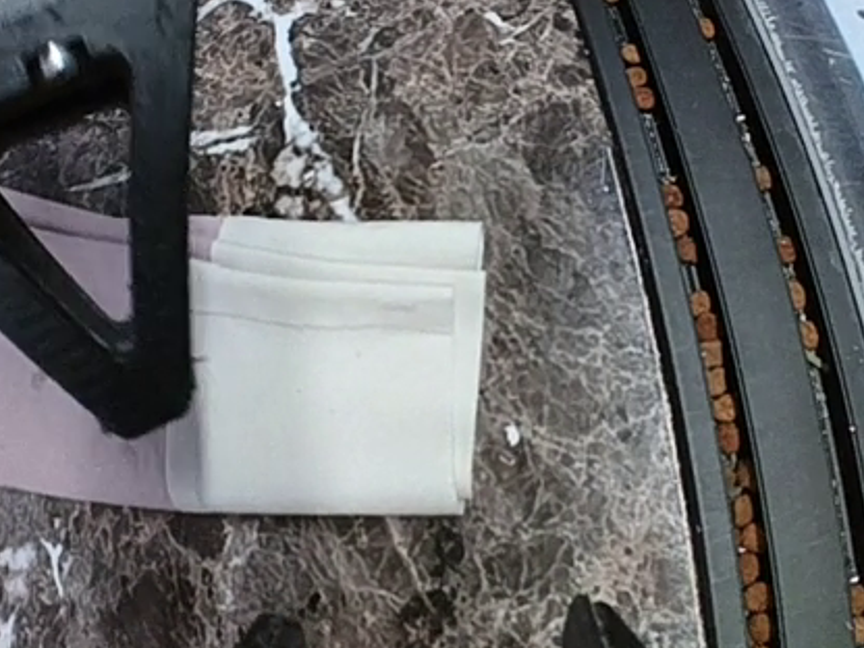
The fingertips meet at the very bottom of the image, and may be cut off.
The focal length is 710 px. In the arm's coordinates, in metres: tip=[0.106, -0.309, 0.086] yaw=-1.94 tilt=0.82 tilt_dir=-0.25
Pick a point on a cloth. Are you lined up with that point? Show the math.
Cloth: pixel (337, 337)
Spot straight below the gripper: (474, 600)
Gap right in the picture ≈ -0.033 m
Gap up in the picture ≈ 0.070 m
Picture right, in the arm's axes = (cos(yaw), sin(yaw)) = (cos(-1.94), sin(-1.94)) = (-0.361, -0.933)
Picture up, in the arm's axes = (-sin(yaw), cos(yaw)) = (0.933, -0.361)
Move = gap right × picture right + gap up × picture up = -0.033 × (-0.361, -0.933) + 0.070 × (0.933, -0.361) = (0.077, 0.006) m
Goal = tip + move = (0.106, -0.309) + (0.077, 0.006) = (0.183, -0.303) m
Length of the move = √(0.077² + 0.006²) = 0.077 m
Lined up (within 0.02 m)? 0.077 ≥ 0.02, so no
